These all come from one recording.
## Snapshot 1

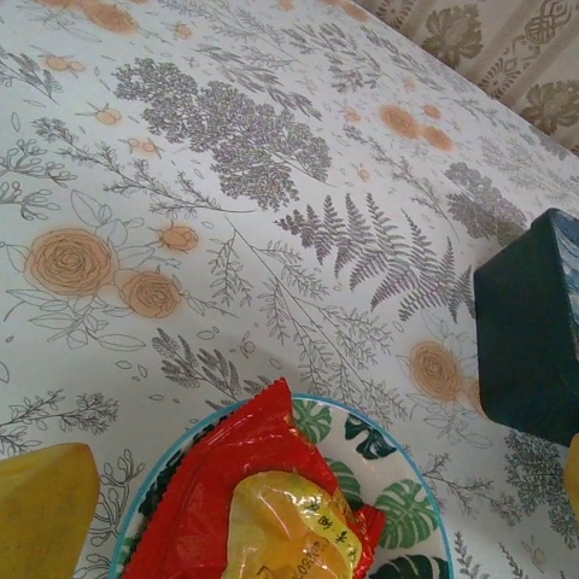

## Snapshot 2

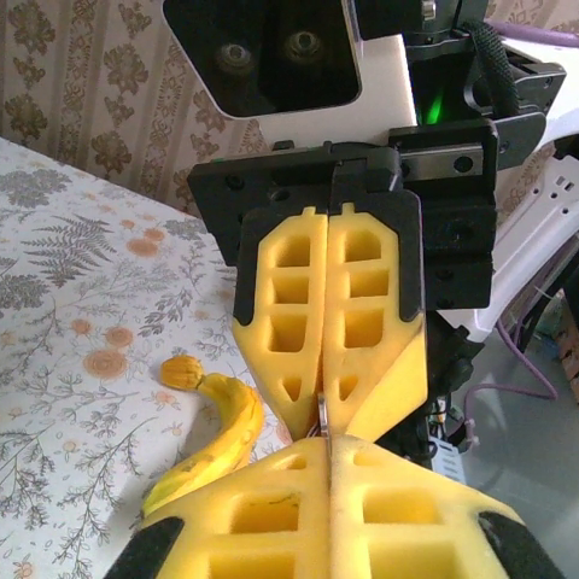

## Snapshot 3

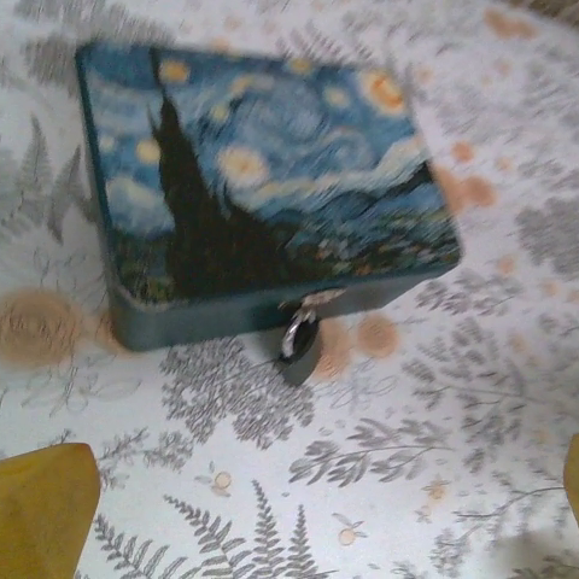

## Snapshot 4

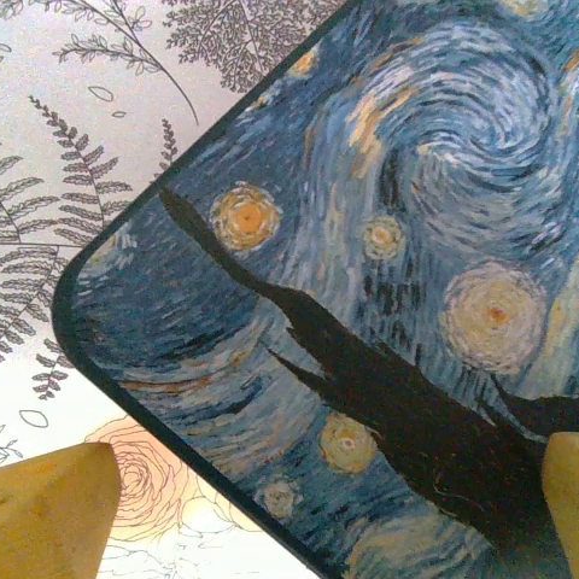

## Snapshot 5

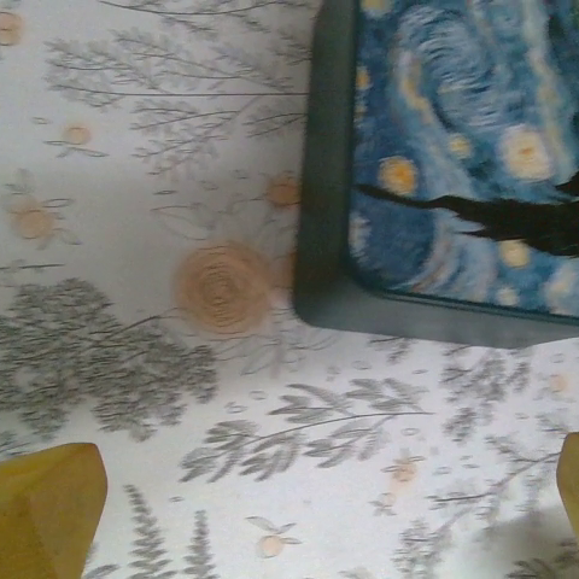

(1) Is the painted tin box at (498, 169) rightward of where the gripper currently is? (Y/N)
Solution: Y
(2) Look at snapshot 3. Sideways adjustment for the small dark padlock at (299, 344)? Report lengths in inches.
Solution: left: 0.5 in
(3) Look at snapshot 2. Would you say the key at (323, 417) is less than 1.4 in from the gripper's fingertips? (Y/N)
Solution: Y
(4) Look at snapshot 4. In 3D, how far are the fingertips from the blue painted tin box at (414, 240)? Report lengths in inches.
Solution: approximately 1.9 in
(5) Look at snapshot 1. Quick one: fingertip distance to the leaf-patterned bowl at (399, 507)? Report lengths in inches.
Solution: approximately 4.6 in
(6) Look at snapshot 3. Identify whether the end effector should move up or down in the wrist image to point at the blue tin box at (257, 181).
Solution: up
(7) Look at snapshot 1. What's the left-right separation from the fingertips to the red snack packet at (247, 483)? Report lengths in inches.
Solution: left: 1.1 in
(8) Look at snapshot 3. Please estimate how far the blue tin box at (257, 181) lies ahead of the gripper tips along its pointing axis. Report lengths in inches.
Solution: approximately 5.6 in
